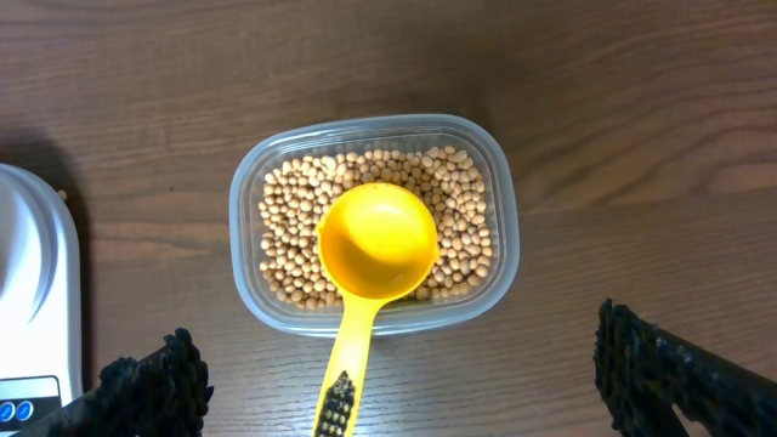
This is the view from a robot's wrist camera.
What's the distance from the claw tips to the bright yellow scoop?
=> approximately 0.132 m
